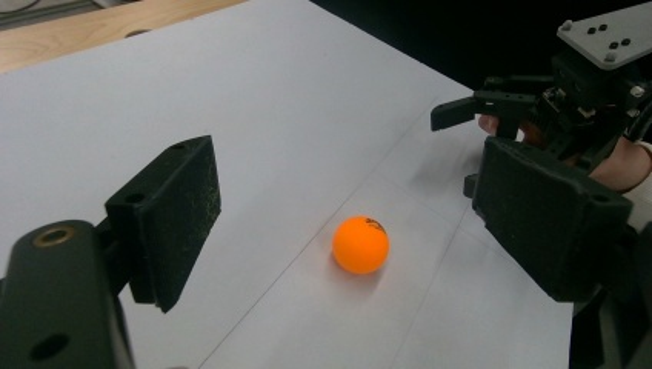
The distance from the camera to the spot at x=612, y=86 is twenty-three centimetres.
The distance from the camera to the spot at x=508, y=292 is twenty-seven centimetres.
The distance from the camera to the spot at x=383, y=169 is thirty-three centimetres.
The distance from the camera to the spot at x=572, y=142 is twenty-five centimetres.
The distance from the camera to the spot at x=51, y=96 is twenty-nine centimetres.
